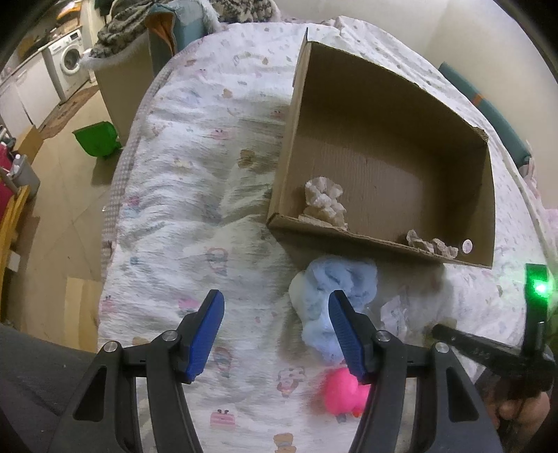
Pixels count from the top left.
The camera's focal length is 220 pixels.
If you measured straight from the spot at (195, 195) to the pink toy at (344, 394) with a ruler, what would you get?
=> About 0.245 metres.
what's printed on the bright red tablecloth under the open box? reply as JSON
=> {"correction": "the tablecloth is white or pale grey, not bright red", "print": "faint floral pattern with some reddish spots"}
From this vantage point, how far off is the pink toy at (344, 394)?
=> About 0.135 metres.
Relative to the camera, is the spot at (195, 195) farther off than the cardboard box at (380, 244)? Write 1 for yes and 0 for no.
=> 1
What's the length of the vector from the cardboard box at (380, 244) to pixel (258, 184)?
=> About 0.151 metres.
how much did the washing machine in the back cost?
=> can't tell from the photo
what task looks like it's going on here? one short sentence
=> Two gripper arms seem to be sorting small soft items into or out of an open box.
